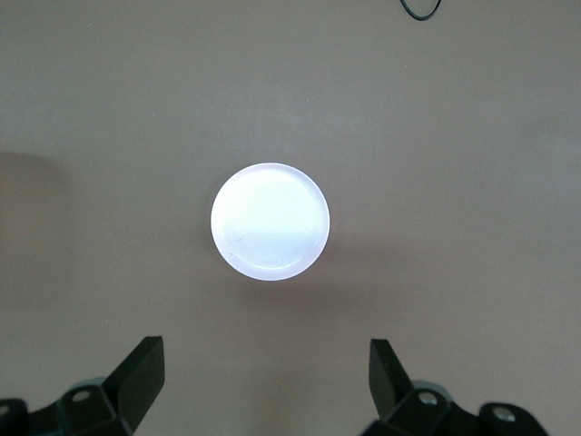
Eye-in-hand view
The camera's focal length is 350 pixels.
Operator: For this image, determine the depth of the spot at [533, 237]. I need it in cm.
Robot: It's about 57.1 cm away.
Operator: Estimate depth: the white plate near [270, 221]. I need it in cm.
Robot: It's roughly 56.4 cm from the lens.
Operator: How far is the spot at [372, 22] from where the picture was taken (cm)?
Robot: 53.0 cm, roughly.
